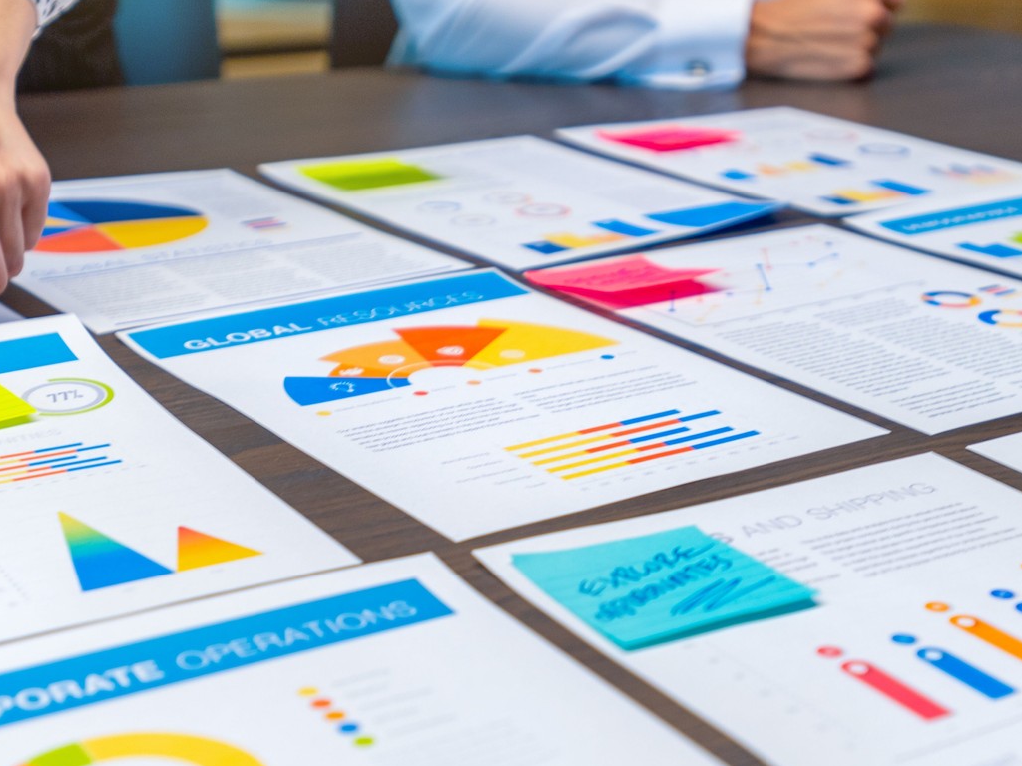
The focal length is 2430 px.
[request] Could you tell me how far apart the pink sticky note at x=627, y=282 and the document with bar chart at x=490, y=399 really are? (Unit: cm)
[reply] 16.9 cm
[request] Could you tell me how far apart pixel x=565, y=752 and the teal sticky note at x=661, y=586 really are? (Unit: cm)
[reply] 10.3 cm
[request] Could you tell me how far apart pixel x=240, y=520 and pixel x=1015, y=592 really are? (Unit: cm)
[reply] 27.7 cm
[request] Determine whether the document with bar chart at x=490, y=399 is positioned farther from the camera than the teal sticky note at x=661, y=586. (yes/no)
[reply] yes
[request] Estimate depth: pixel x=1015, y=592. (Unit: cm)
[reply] 83.7 cm
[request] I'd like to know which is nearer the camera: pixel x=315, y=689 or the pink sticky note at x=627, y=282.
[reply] pixel x=315, y=689
